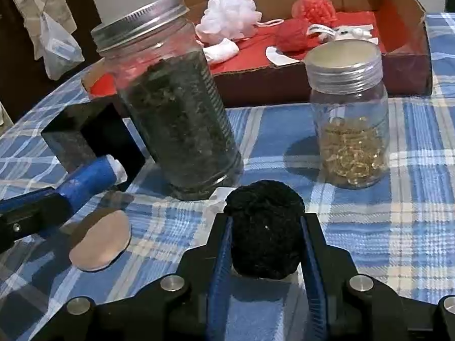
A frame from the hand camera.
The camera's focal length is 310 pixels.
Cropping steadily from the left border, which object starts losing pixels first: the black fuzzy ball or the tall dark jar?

The tall dark jar

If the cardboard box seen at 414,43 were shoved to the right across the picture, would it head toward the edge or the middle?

The edge

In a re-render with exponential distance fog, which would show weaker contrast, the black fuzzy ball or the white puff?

The white puff

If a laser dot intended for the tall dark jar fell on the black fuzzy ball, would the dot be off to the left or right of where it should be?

Right

